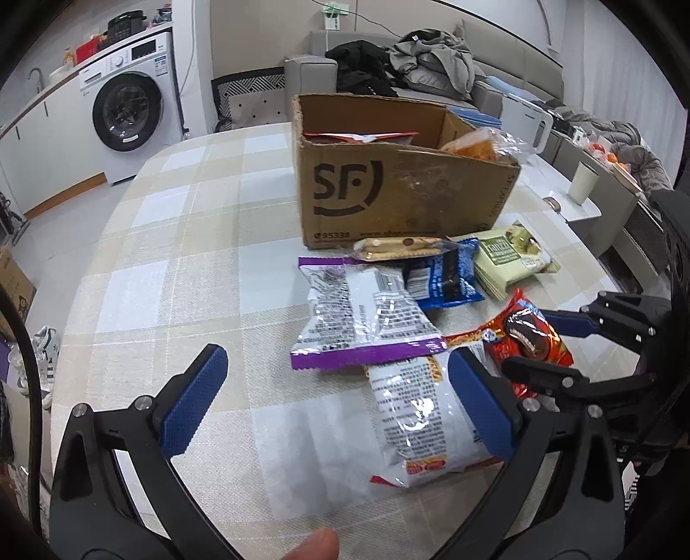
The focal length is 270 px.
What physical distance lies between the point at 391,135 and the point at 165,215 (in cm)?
34.5

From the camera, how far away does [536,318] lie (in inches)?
6.67

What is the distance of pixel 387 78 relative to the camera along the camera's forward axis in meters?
1.51

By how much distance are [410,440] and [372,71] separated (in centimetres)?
196.3

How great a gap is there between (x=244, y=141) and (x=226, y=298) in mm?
434

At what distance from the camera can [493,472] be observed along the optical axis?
15.0 centimetres

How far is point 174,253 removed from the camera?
0.970 ft

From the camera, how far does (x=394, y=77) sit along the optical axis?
157.7 centimetres

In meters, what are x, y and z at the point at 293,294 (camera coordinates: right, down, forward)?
(-0.044, 0.018, 0.268)

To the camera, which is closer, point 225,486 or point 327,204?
point 225,486

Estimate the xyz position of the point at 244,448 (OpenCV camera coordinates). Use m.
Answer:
(-0.072, 0.133, 0.166)

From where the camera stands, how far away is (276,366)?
0.22m

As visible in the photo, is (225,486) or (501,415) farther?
(225,486)

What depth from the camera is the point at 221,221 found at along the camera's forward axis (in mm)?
339

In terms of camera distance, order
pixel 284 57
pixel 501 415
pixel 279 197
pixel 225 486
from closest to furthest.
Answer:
pixel 501 415, pixel 225 486, pixel 279 197, pixel 284 57

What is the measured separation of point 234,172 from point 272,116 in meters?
2.11

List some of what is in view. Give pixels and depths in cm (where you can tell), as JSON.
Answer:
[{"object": "checked counter", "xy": [173, 276], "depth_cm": 27.2}, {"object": "red Oreo packet", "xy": [528, 334], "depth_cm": 16.9}, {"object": "purple-edged bag", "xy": [362, 319], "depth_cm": 20.3}, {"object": "silver crisp bag", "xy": [425, 420]}, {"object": "SF cardboard box", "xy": [401, 190], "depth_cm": 24.9}]

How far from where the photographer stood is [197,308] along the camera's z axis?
24.8 centimetres
